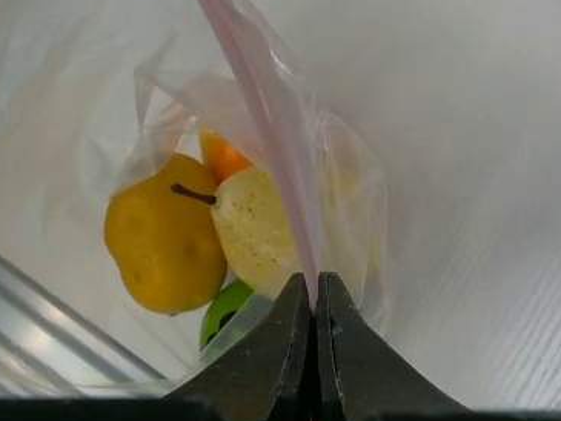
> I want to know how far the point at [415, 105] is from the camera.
37.4 centimetres, roughly.
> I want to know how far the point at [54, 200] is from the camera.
44.1 centimetres, roughly.
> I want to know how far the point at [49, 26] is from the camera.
43.7 centimetres, roughly.
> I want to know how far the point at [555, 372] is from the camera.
35.2 centimetres, roughly.
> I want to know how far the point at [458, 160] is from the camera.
36.7 centimetres, roughly.
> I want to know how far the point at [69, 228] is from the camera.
43.8 centimetres, roughly.
